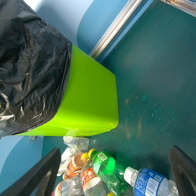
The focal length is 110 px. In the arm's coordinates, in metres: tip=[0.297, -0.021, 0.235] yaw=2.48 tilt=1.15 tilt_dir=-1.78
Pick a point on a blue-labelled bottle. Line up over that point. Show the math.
Blue-labelled bottle: at (149, 183)
Going straight down, the gripper lands at: (184, 152)
Error right in the image ≈ -0.062 m
Error up in the image ≈ -0.049 m
Image right, in the arm's axes = (cos(yaw), sin(yaw)) = (cos(2.48), sin(2.48)) = (-0.789, 0.614)
Image up, in the arm's axes = (-sin(yaw), cos(yaw)) = (-0.614, -0.789)
Move = error right · image right + error up · image up = -0.062 · (-0.789, 0.614) + (-0.049) · (-0.614, -0.789) = (0.079, 0.001) m
Target = tip + move = (0.297, -0.021) + (0.079, 0.001) = (0.376, -0.020) m
Length of the move = √(0.079² + 0.001²) = 0.079 m
Lined up already (within 0.02 m)? 0.079 ≥ 0.02, so no
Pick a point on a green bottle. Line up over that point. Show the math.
Green bottle: at (106, 167)
Going straight down, the gripper lands at: (184, 152)
Error right in the image ≈ -0.187 m
Error up in the image ≈ -0.033 m
Image right, in the arm's axes = (cos(yaw), sin(yaw)) = (cos(2.48), sin(2.48)) = (-0.789, 0.614)
Image up, in the arm's axes = (-sin(yaw), cos(yaw)) = (-0.614, -0.789)
Move = error right · image right + error up · image up = -0.187 · (-0.789, 0.614) + (-0.033) · (-0.614, -0.789) = (0.168, -0.089) m
Target = tip + move = (0.297, -0.021) + (0.168, -0.089) = (0.465, -0.110) m
Length of the move = √(0.168² + (-0.089)²) = 0.190 m
Lined up already (within 0.02 m)? 0.190 ≥ 0.02, so no
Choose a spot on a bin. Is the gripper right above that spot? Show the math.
Bin: at (89, 95)
Going straight down, the gripper lands at: (184, 152)
Error right in the image ≈ -0.187 m
Error up in the image ≈ 0.150 m
Image right, in the arm's axes = (cos(yaw), sin(yaw)) = (cos(2.48), sin(2.48)) = (-0.789, 0.614)
Image up, in the arm's axes = (-sin(yaw), cos(yaw)) = (-0.614, -0.789)
Move = error right · image right + error up · image up = -0.187 · (-0.789, 0.614) + 0.150 · (-0.614, -0.789) = (0.055, -0.233) m
Target = tip + move = (0.297, -0.021) + (0.055, -0.233) = (0.352, -0.254) m
Length of the move = √(0.055² + (-0.233)²) = 0.239 m
Lined up (within 0.02 m)? 0.239 ≥ 0.02, so no
